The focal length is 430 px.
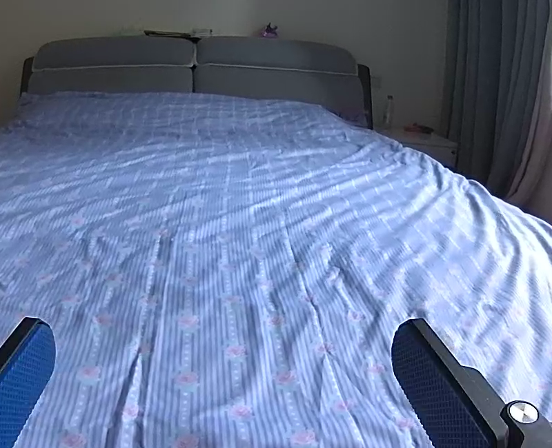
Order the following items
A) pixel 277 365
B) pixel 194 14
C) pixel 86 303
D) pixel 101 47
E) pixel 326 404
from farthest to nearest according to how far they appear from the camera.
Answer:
pixel 194 14
pixel 101 47
pixel 86 303
pixel 277 365
pixel 326 404

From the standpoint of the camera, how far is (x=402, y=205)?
2.939ft

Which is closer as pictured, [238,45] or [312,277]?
[312,277]

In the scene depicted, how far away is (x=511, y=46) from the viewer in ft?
5.746

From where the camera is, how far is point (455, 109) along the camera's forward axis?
234.5 cm

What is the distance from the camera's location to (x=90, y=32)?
2129mm

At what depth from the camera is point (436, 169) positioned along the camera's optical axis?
1.310 m

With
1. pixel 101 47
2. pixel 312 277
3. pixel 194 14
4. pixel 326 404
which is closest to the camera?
pixel 326 404

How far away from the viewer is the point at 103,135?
138.5cm

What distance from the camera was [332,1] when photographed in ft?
7.492

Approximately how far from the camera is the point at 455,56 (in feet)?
7.530

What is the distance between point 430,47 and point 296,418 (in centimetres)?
264.8

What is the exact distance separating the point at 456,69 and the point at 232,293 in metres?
2.297

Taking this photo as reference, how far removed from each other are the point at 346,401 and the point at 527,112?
1.793 meters

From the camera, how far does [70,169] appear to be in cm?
94.0

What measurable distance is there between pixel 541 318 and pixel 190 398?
0.496 meters

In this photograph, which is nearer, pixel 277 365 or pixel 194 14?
pixel 277 365

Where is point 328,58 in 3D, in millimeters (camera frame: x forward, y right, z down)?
(2187, 304, -895)

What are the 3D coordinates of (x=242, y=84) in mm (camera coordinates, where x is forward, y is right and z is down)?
(2069, -160, -705)

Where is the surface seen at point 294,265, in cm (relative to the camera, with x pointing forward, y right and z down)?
(63.5, 2.9, 6.2)

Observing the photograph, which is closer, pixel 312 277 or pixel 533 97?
pixel 312 277

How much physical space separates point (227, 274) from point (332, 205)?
1.130 feet

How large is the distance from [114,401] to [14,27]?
8.438ft
